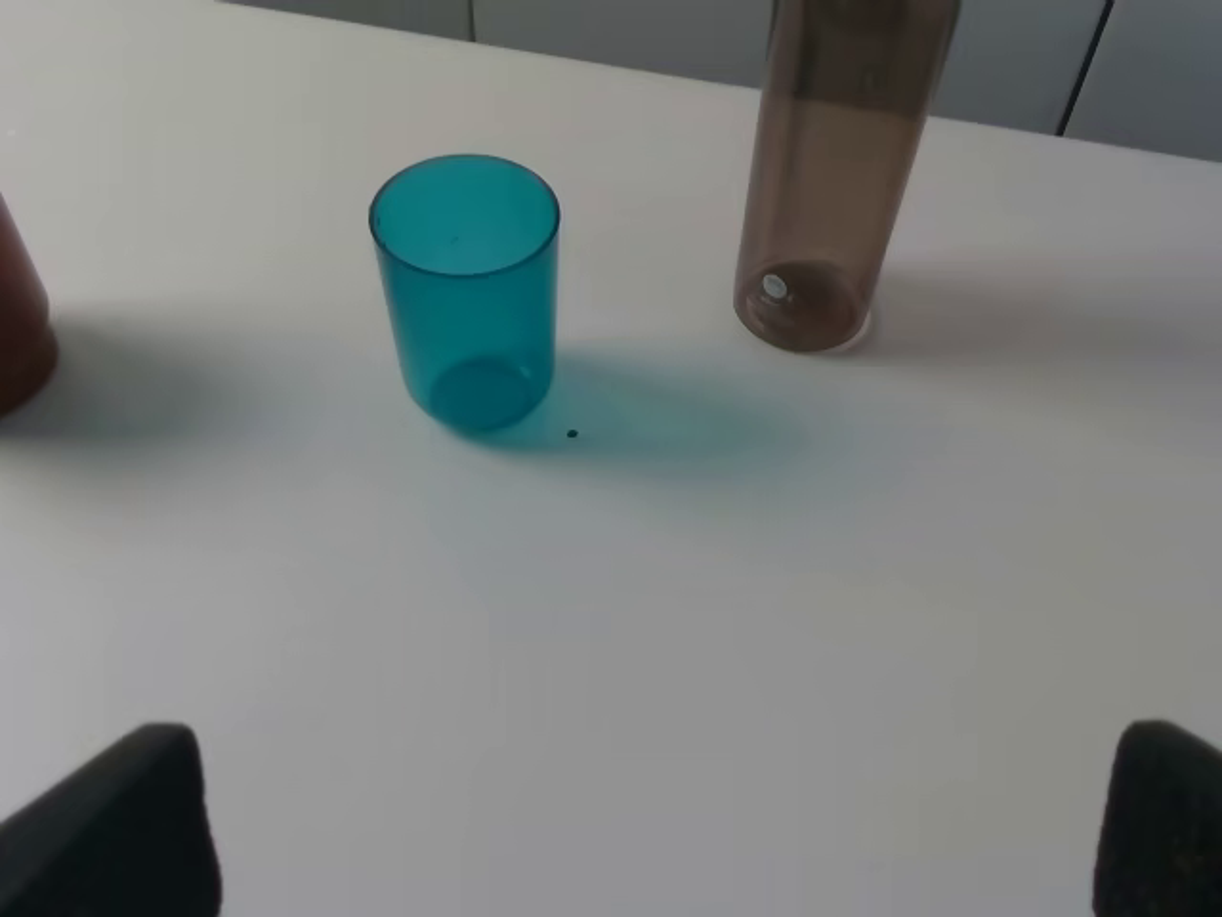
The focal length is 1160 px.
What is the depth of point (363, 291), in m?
0.526
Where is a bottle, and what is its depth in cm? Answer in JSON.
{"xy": [839, 165], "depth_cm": 44.6}
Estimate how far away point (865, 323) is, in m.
0.532
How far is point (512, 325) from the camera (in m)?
0.438
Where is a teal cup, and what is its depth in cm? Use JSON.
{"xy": [464, 287], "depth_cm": 41.2}
